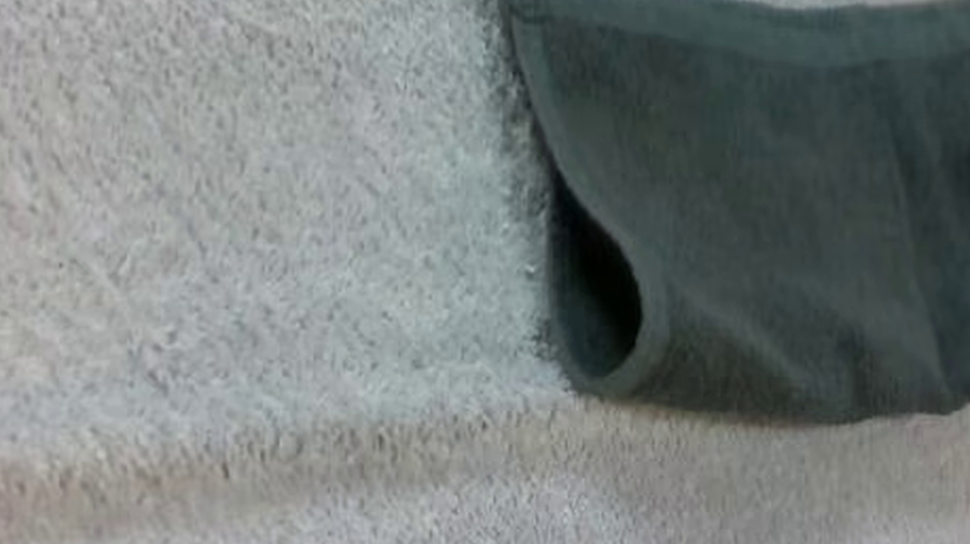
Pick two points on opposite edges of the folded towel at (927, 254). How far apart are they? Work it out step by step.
Actual size: about 14.5 cm
Opposite edges: (896, 7), (948, 412)
Size in the image = sqrt((948 - 896)^2 + (412 - 7)^2) = 408 px
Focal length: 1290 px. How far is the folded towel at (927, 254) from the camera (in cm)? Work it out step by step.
Distance = focal length * actual size / size in the image = 1290 * 14.5 / 408 = 45.8 cm
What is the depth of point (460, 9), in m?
0.35
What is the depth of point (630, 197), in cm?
37.1
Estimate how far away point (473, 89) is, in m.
0.35
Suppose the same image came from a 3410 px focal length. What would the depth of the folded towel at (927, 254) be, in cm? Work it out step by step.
Distance = focal length * actual size / size in the image = 3410 * 14.5 / 408 = 121.2 cm
